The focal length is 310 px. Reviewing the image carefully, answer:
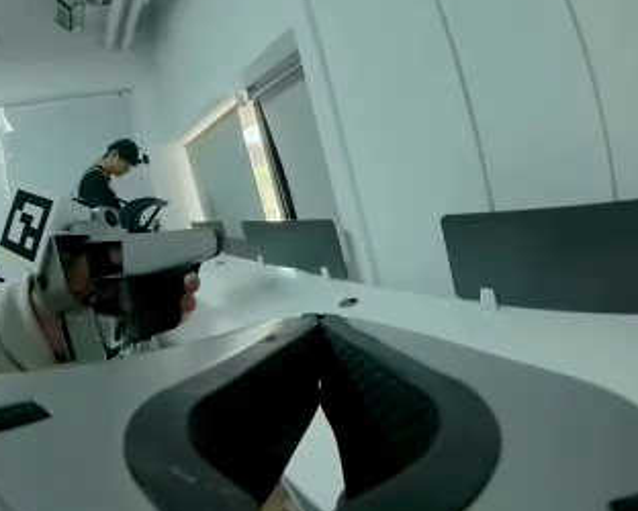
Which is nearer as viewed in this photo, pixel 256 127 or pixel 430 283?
pixel 430 283

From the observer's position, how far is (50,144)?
2.181 metres

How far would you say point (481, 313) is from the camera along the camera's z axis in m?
0.762

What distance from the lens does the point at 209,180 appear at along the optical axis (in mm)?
2555

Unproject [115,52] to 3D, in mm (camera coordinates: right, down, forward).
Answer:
(-2087, -1899, 2280)

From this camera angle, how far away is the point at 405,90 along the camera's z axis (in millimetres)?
802

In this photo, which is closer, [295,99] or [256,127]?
[295,99]

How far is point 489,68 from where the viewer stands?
0.607 metres

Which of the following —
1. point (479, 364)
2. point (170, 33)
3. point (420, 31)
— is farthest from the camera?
point (170, 33)

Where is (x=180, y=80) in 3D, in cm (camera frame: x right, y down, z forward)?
(-112.1, -133.0, 204.0)

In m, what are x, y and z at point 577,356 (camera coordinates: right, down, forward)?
(0.488, 0.225, 0.508)

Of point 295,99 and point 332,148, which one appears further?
point 295,99

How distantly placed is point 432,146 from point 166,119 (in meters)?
2.727

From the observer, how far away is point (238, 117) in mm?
1859

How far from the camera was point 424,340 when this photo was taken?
3.90 inches

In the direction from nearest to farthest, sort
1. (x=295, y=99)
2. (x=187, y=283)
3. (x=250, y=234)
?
(x=187, y=283), (x=295, y=99), (x=250, y=234)

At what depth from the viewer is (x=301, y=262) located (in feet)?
4.536

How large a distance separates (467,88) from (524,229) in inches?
15.32

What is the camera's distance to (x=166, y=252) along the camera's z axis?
236 mm

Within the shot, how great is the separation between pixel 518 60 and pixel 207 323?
128.4 centimetres

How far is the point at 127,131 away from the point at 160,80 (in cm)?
59.9

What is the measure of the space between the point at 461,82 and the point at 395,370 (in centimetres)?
83.7

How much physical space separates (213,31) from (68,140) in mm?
1921
